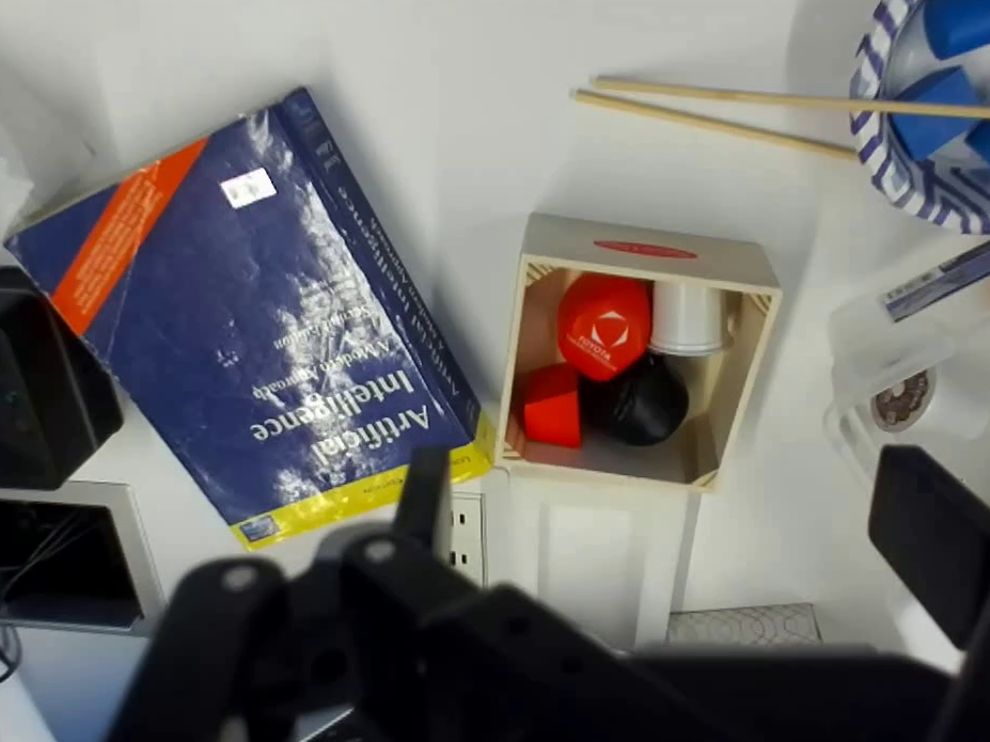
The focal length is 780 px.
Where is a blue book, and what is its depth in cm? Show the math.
Pixel: (240, 328)
Edges: (142, 411), (404, 267)
Apparent span = sqrt((404 - 142)^2 + (411 - 267)^2) = 299 px
True span: about 17.9 cm
Distance from the camera = focal length * true span / apparent span = 780 * 17.9 / 299 = 46.7 cm
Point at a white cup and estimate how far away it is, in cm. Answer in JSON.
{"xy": [690, 315], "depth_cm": 42.0}
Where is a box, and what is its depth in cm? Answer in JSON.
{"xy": [560, 235], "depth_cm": 41.1}
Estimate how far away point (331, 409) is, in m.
0.46
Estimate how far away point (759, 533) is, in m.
0.54
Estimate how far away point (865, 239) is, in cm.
43.0
